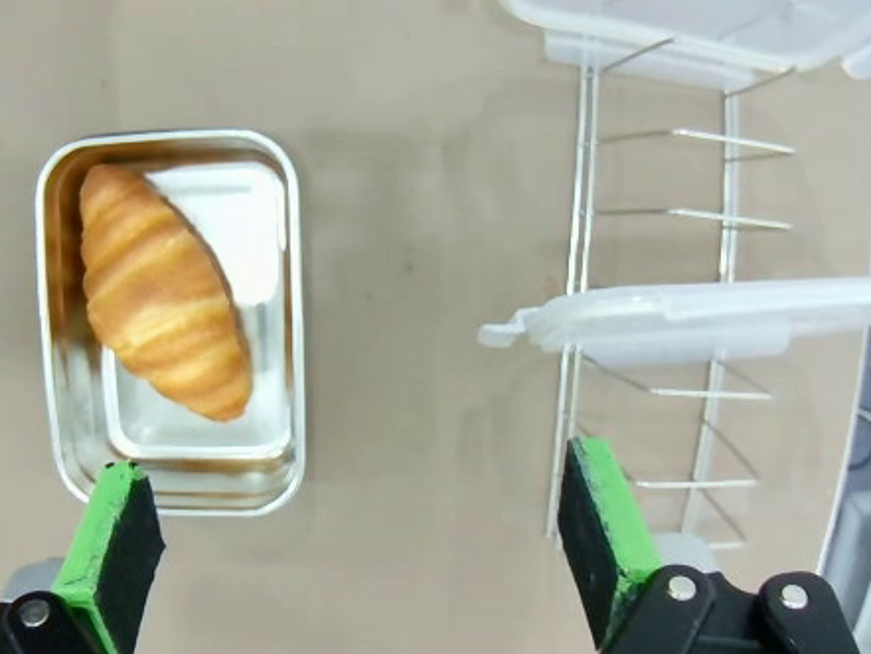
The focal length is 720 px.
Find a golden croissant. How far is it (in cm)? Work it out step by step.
Location: (158, 299)
Endpoints: (113, 166), (194, 410)
Size in the image = √((194 − 113)² + (410 − 166)²) = 257 px
True size ≈ 13.1 cm
Distance = focal length × true size ÷ size in the image = 720 × 13.1 ÷ 257 = 36.7 cm
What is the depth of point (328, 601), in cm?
40.7
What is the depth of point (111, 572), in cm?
10.5
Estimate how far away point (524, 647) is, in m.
0.412
